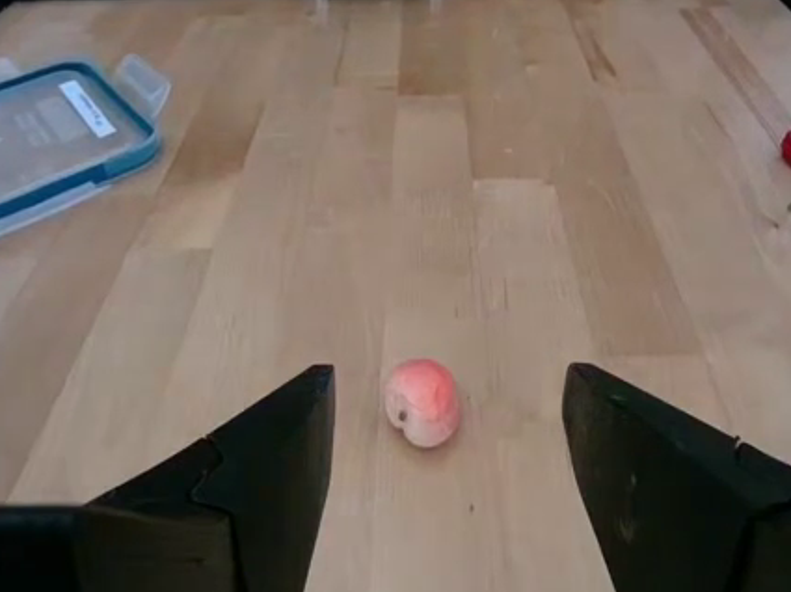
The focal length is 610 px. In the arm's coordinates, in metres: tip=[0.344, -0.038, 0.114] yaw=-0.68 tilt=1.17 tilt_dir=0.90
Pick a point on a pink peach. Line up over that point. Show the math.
Pink peach: pixel (423, 403)
Going straight down, the gripper lands: below the image
Error right in the image ≈ -0.004 m
Error up in the image ≈ 0.069 m
Image right, in the arm's axes = (cos(yaw), sin(yaw)) = (cos(-0.68), sin(-0.68)) = (0.778, -0.629)
Image up, in the arm's axes = (-sin(yaw), cos(yaw)) = (0.629, 0.778)
Move = error right × image right + error up × image up = -0.004 × (0.778, -0.629) + 0.069 × (0.629, 0.778) = (0.040, 0.056) m
New position = tip + move = (0.344, -0.038) + (0.040, 0.056) = (0.384, 0.018) m
Distance to move = √(0.040² + 0.056²) = 0.069 m
Lined up before moving (within 0.02 m)? 0.069 ≥ 0.02, so no
